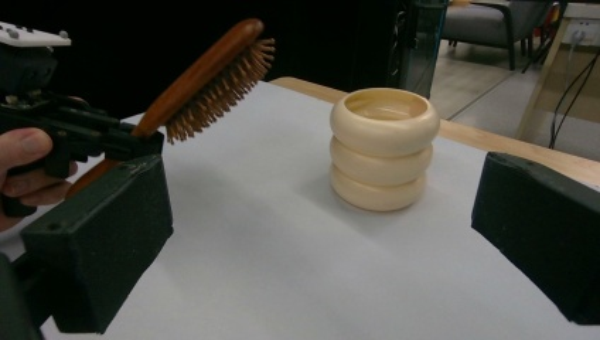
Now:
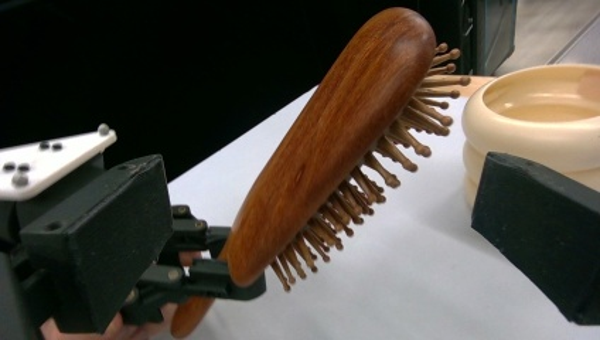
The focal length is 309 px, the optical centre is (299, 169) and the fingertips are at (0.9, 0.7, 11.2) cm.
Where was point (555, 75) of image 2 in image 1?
[397, 97]
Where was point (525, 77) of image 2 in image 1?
[379, 94]
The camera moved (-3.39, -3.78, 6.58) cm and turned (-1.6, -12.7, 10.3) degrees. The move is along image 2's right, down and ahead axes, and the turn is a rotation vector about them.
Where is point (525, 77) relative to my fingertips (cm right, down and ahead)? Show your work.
Same point in image 1: (379, 94)
Lens distortion: small
With the camera's turn undone = (379, 94) rotated by (1.6, 12.7, -10.3) degrees = (441, 57)
Parallax in x = 441 - 525 = -84 px
Pixels from centre = 441 - 299 = 142 px
Depth = (focal length · move right - pixels from centre · move ahead) / parallax = (309 · (-3.39) - 142 · 6.58) / (-84) = (-1047.51 - 934.36) / (-84) = -1981.87 / (-84) = 23.6 cm
Right of the camera ≈ 17.5 cm
Down from the camera ≈ -7.1 cm
From the fingertips = (right, down, depth) - fingertips = (17.5, -7.1, 23.6) - (0.9, 0.7, 11.2) = (16.6, -7.8, 12.4) cm
Between the fingers? no
